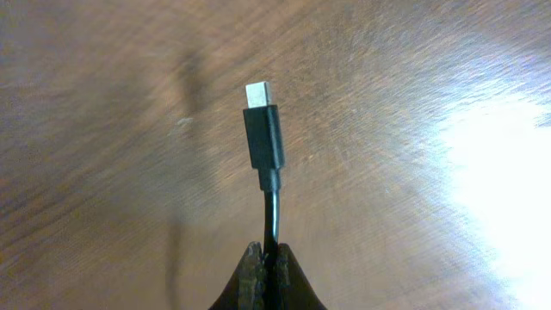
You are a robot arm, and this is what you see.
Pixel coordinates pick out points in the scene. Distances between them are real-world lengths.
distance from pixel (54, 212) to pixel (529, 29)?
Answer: 21.9 centimeters
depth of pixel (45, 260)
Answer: The depth is 14.8 centimeters.
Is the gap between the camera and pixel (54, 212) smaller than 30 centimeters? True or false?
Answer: True.
